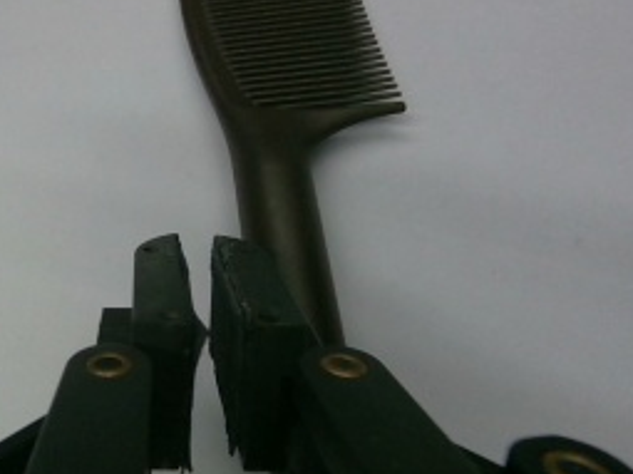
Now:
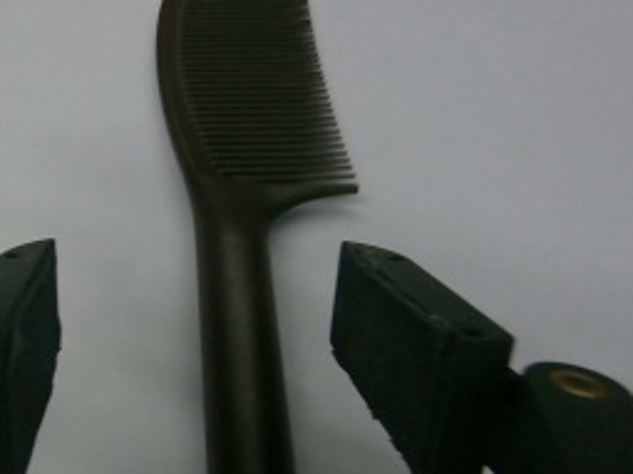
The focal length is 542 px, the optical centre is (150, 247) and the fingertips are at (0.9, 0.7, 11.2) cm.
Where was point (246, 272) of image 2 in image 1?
[288, 199]
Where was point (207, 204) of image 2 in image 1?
[242, 135]
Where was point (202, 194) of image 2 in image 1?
[239, 128]
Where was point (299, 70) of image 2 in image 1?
out of view
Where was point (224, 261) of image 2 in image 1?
[265, 191]
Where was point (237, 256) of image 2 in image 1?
[278, 184]
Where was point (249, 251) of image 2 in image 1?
[291, 178]
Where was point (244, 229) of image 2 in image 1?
[284, 157]
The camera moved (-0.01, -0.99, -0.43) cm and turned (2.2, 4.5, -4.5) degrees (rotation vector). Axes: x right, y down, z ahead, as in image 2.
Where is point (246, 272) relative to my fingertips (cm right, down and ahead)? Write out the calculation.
Match in image 1: (288, 199)
Lens distortion: small
Without the rotation = (288, 199) rotated by (-2.2, -4.5, 4.5) degrees = (246, 230)
Disparity in y = 230 - 272 = -42 px
Pixels from centre = 230 - 247 = -17 px
Depth = (focal length × move down - pixels from centre × move ahead) / disparity = (542 × (-0.99) - (-17) × (-0.43)) / (-42) = (-536.58 - 7.31) / (-42) = -543.89 / (-42) = 12.9 cm
Right of the camera = (x - centre x) × depth / focal length = (246 - 150) × 12.9 / 542 = 2.3 cm
Down from the camera = (y - centre y) × depth / focal length = (272 - 247) × 12.9 / 542 = 0.6 cm
Offset = (right, down, depth) - fingertips = (2.3, 0.6, 12.9) - (0.9, 0.7, 11.2) = (1.4, -0.1, 1.7) cm
Between the fingers? no
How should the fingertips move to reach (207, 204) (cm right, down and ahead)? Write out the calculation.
Match in image 1: (242, 135)
Lens distortion: small
Without the rotation = (242, 135) rotated by (-2.2, -4.5, 4.5) degrees = (206, 163)
Disparity in y = 163 - 204 = -41 px
Pixels from centre = 163 - 247 = -84 px
Depth = (focal length × move down - pixels from centre × move ahead) / disparity = (542 × (-0.99) - (-84) × (-0.43)) / (-41) = (-536.58 - 36.12) / (-41) = -572.7 / (-41) = 14.0 cm
Right of the camera = (x - centre x) × depth / focal length = (207 - 150) × 14.0 / 542 = 1.5 cm
Down from the camera = (y - centre y) × depth / focal length = (204 - 247) × 14.0 / 542 = -1.1 cm
Offset = (right, down, depth) - fingertips = (1.5, -1.1, 14.0) - (0.9, 0.7, 11.2) = (0.6, -1.8, 2.8) cm
Between the fingers? no
